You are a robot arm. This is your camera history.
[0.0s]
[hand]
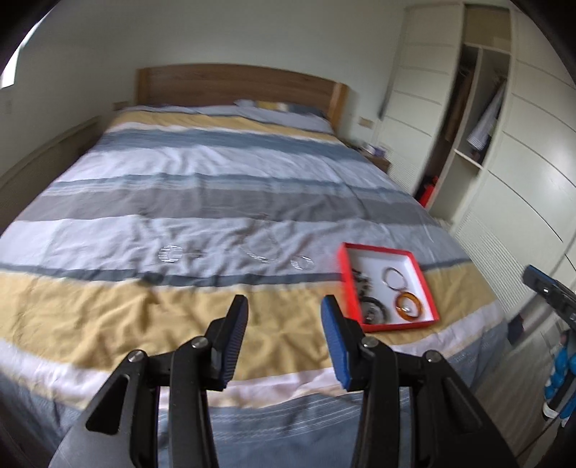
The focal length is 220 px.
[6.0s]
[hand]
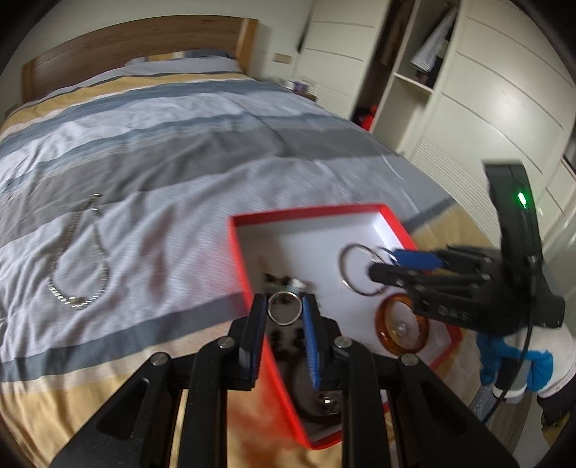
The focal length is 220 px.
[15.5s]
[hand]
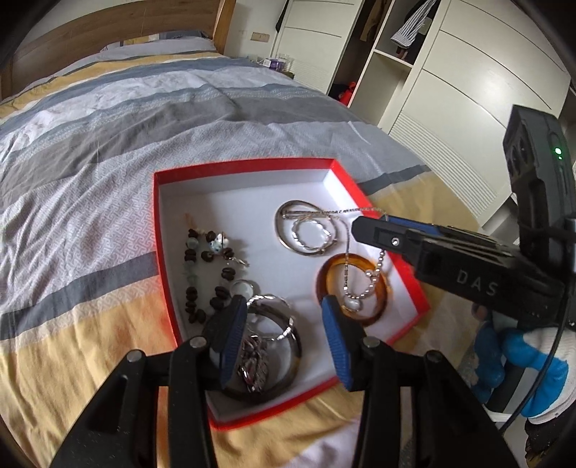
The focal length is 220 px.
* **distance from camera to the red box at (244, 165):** 210 mm
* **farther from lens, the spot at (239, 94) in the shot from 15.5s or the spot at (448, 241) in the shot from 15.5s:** the spot at (239, 94) in the shot from 15.5s
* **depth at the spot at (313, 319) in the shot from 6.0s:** 95 mm
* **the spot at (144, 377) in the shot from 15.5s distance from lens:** 56 mm
